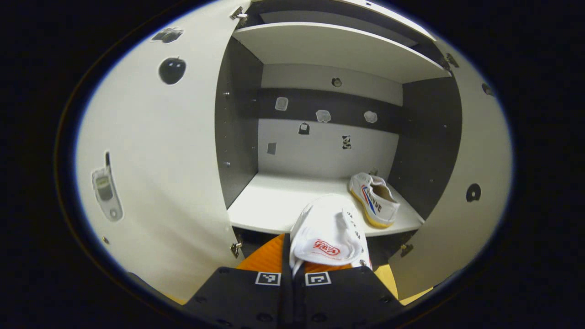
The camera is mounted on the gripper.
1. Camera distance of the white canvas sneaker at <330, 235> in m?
0.125 metres
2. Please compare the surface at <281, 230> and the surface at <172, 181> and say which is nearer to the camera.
the surface at <172, 181>
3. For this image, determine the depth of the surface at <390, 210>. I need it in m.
0.223 metres
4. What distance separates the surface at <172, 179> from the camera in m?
0.124 metres
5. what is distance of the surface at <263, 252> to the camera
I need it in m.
0.102 metres
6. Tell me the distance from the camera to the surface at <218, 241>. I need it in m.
0.223 metres
